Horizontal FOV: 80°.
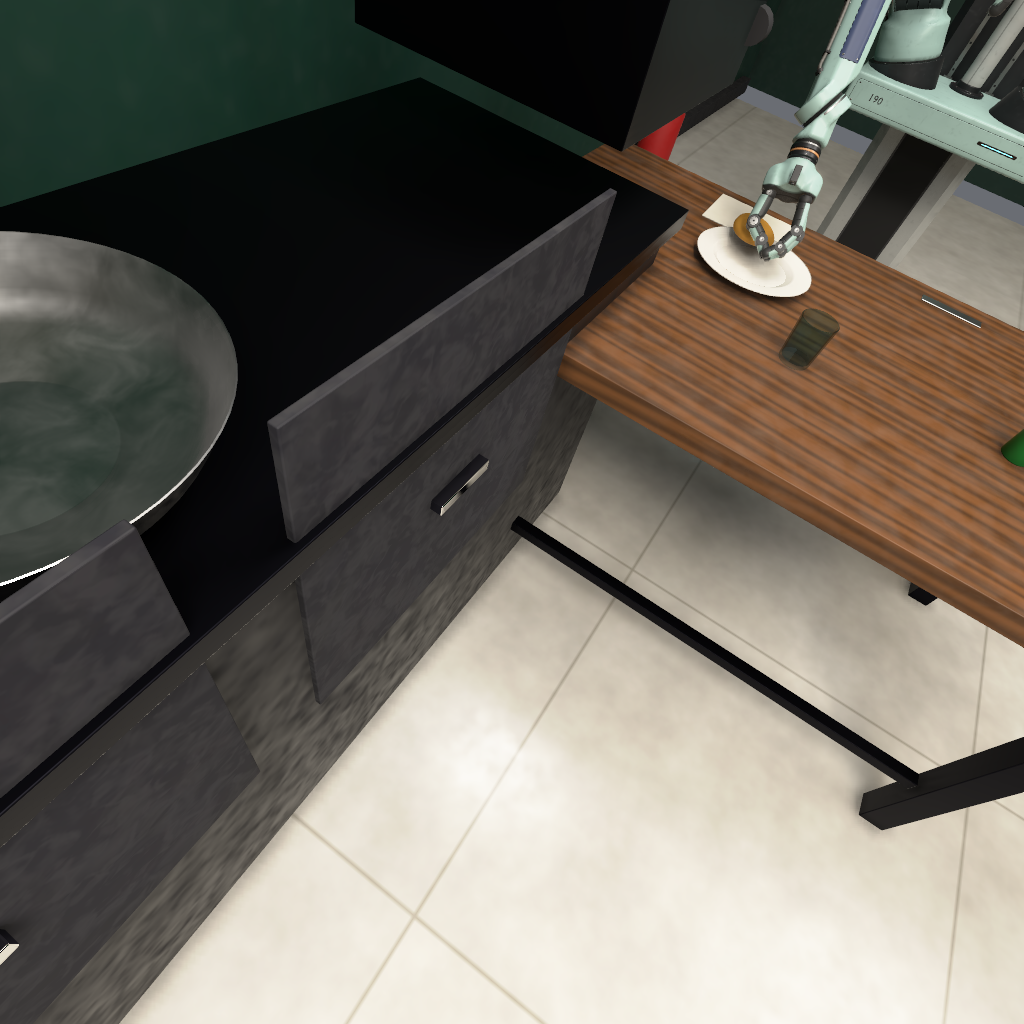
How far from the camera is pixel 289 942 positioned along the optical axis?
43.85 inches

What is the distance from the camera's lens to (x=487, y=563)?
1.529 meters

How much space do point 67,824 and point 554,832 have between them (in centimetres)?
100.8

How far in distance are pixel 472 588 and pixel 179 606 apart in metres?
1.032

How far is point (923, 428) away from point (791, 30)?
4770 mm

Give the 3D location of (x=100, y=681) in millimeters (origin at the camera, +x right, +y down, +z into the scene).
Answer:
(-304, 125, 452)

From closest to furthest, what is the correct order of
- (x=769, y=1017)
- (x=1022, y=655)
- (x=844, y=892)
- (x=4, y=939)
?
(x=4, y=939) < (x=769, y=1017) < (x=844, y=892) < (x=1022, y=655)

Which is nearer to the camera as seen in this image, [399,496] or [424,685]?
[399,496]

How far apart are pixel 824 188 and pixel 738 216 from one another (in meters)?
3.080

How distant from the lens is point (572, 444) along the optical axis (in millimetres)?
1625

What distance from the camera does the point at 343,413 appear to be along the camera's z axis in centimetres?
53.6

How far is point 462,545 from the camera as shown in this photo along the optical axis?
1165 millimetres

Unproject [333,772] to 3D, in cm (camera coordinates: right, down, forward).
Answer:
(-37.7, 55.1, 129.5)

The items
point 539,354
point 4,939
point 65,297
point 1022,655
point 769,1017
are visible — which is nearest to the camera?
point 4,939

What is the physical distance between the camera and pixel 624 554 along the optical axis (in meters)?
1.787

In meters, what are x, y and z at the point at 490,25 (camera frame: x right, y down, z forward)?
(-0.032, -0.723, 0.910)

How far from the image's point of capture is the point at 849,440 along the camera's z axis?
3.430 feet

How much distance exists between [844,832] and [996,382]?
105.1 centimetres

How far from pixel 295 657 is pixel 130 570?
0.397 metres

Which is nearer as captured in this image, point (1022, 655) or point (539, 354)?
point (539, 354)

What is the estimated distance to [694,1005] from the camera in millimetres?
1176

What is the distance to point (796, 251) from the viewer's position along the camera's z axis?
143.2 centimetres

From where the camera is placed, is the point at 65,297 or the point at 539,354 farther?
the point at 539,354
